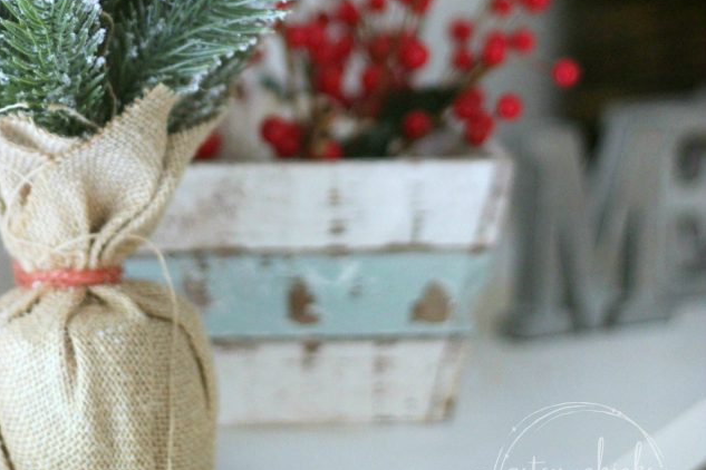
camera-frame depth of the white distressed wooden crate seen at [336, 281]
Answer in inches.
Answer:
approx. 33.1 inches
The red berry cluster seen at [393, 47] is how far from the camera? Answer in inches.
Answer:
approx. 35.5 inches
